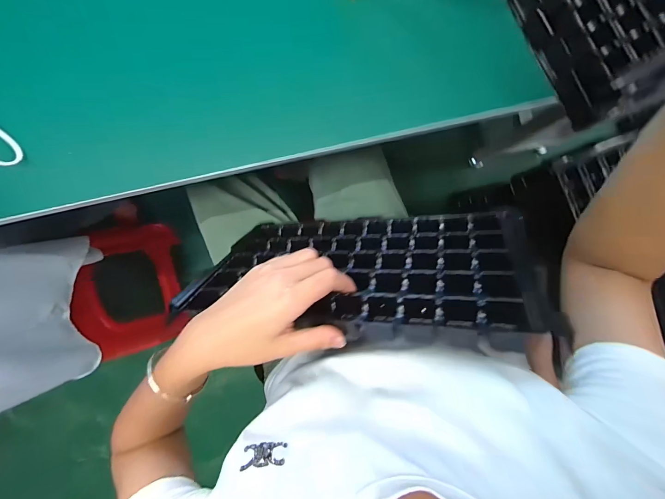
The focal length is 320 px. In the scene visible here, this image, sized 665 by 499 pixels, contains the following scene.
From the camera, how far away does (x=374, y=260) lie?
1.178ft

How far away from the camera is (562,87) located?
40.7 centimetres

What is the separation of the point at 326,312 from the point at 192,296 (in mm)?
160

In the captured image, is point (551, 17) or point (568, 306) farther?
point (551, 17)

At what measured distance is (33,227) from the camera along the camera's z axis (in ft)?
1.733

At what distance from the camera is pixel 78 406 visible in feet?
4.022

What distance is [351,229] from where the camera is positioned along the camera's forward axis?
0.437 metres

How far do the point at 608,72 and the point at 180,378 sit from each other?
565 millimetres

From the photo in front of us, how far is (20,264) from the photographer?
51.3 cm

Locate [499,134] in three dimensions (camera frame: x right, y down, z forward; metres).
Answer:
(0.547, -0.377, 1.040)

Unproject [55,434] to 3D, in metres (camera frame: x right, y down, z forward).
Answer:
(-1.037, 0.693, 1.190)

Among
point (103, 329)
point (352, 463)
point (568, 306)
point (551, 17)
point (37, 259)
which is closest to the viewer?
point (352, 463)

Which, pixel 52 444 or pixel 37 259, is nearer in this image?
pixel 37 259

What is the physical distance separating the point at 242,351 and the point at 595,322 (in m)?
0.325

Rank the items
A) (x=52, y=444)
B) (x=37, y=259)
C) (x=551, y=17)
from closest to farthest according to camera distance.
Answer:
(x=551, y=17)
(x=37, y=259)
(x=52, y=444)

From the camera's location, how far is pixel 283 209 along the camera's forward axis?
62.3cm

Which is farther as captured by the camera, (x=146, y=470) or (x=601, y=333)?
(x=146, y=470)

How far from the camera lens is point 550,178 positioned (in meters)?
0.543

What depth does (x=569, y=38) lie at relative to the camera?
38.2cm

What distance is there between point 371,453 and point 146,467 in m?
0.270

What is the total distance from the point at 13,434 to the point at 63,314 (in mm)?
915

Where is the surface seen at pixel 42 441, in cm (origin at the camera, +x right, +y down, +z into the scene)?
(-106.5, 70.4, 116.6)

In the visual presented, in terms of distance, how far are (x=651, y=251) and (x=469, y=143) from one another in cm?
92.0
